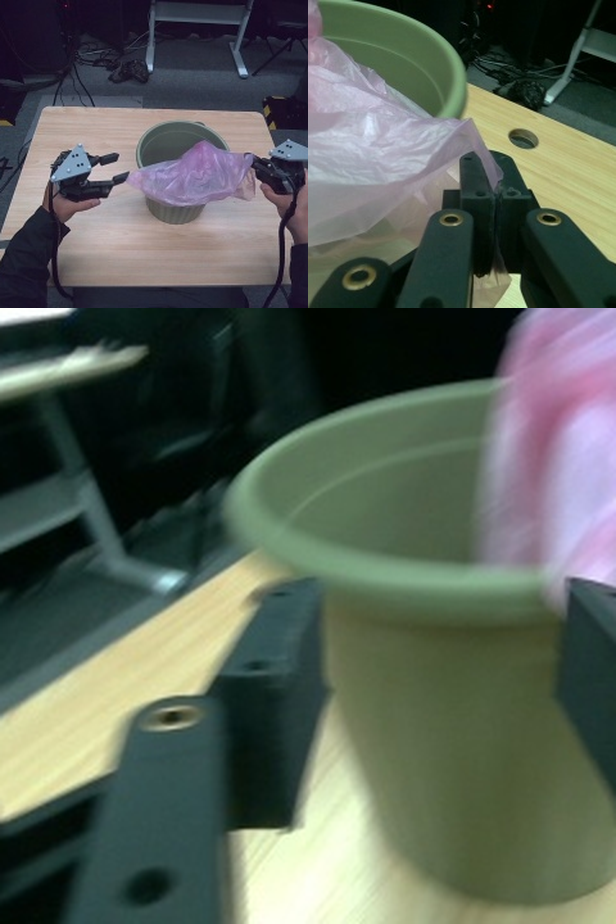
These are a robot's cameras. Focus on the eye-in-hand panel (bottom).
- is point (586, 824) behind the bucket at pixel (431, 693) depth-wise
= yes
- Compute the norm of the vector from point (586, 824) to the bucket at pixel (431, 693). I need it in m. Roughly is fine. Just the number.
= 0.10
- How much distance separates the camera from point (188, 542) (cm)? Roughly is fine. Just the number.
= 225
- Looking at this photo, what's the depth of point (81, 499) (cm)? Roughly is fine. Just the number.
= 201
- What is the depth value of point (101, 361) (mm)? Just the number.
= 1626
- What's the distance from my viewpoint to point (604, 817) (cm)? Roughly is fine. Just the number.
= 21
